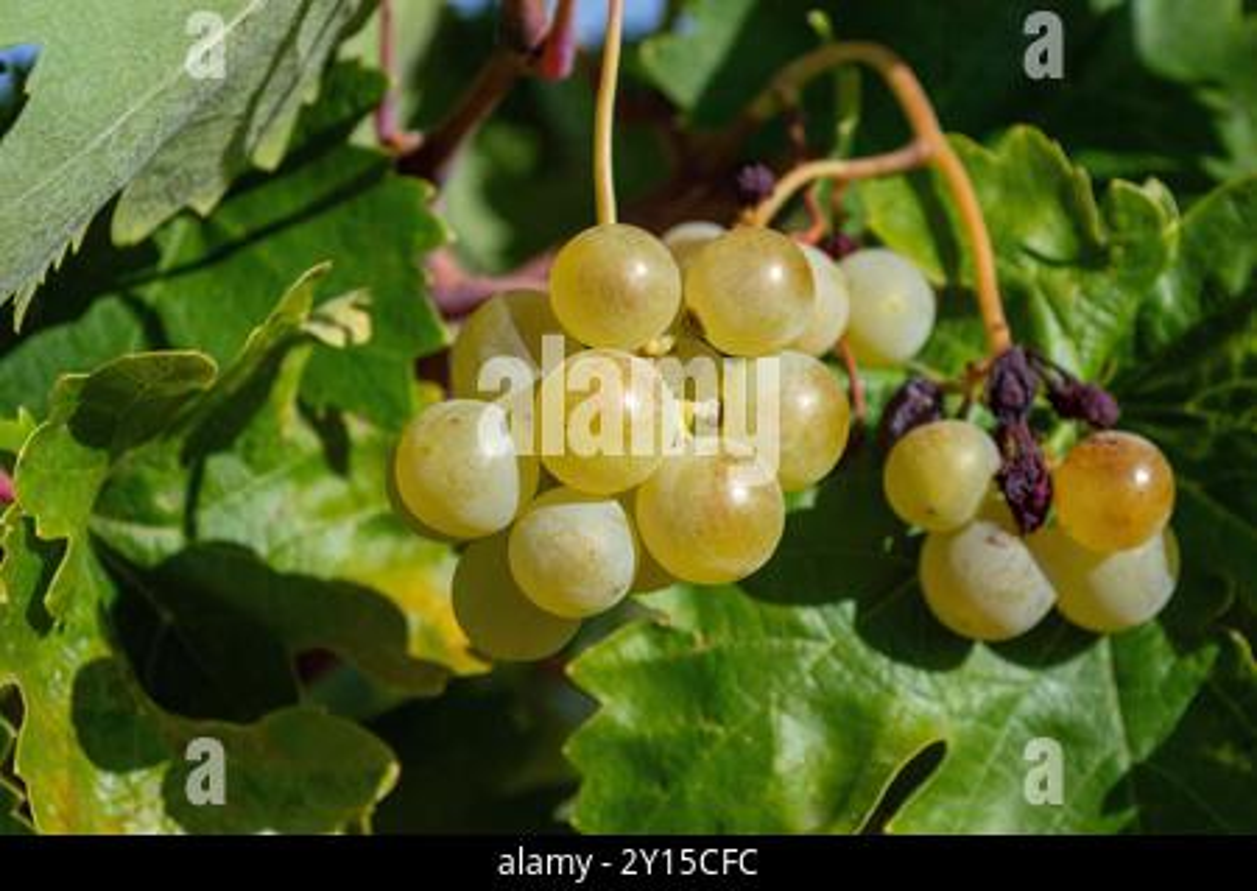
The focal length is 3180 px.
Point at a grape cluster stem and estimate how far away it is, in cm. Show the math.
Location: (889, 160)
Edges: (794, 62), (1009, 344)
Size in the image = √((1009 - 794)² + (344 - 62)²) = 355 px
Actual size ≈ 4.6 cm
Depth = focal length × actual size / size in the image = 3180 × 4.6 / 355 = 41.2 cm
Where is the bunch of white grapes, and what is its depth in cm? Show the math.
Location: (641, 425)
Edges: (445, 537), (886, 252)
Size in the image = √((886 - 445)² + (537 - 252)²) = 525 px
Actual size ≈ 5.9 cm
Depth = focal length × actual size / size in the image = 3180 × 5.9 / 525 = 35.7 cm
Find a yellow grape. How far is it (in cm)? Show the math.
Location: (604, 420)
Edges: (565, 481), (643, 361)
Size in the image = √((643 - 565)² + (481 - 361)²) = 143 px
Actual size ≈ 1.6 cm
Depth = focal length × actual size / size in the image = 3180 × 1.6 / 143 = 35.6 cm
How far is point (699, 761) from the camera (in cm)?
39.8
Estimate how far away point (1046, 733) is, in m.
0.41
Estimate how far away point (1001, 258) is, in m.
0.41
